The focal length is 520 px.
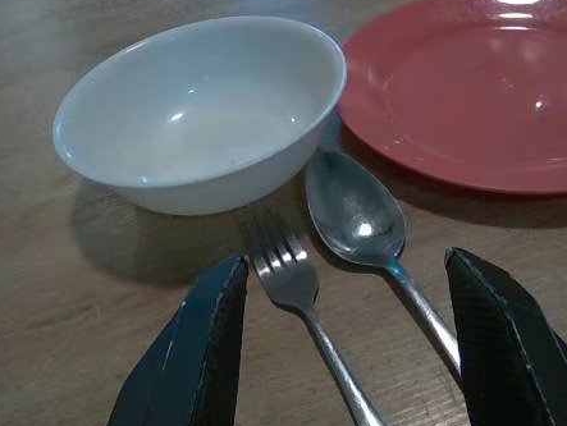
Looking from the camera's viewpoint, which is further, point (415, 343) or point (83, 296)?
point (83, 296)

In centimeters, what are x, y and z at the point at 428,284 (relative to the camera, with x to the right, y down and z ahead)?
(6.3, 3.1, 22.2)

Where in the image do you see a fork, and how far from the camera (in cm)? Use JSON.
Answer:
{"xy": [307, 310], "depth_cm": 21.8}

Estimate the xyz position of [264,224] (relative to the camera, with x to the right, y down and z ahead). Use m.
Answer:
(-0.009, 0.006, 0.256)

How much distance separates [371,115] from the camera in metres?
0.290

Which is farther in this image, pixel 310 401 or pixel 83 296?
pixel 83 296

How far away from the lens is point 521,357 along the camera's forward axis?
2.88 inches

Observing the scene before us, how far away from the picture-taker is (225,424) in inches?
3.42

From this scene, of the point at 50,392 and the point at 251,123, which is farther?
the point at 251,123

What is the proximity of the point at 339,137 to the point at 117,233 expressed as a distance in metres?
0.132

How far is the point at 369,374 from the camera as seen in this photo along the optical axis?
0.199m

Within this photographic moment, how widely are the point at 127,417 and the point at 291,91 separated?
24.7cm

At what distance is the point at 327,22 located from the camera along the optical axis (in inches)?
15.77

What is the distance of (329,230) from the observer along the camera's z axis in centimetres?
23.9

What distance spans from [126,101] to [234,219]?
0.100 m

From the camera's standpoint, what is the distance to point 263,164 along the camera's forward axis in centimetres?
22.9

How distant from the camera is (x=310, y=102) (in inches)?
11.15

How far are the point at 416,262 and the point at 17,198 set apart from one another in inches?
9.05
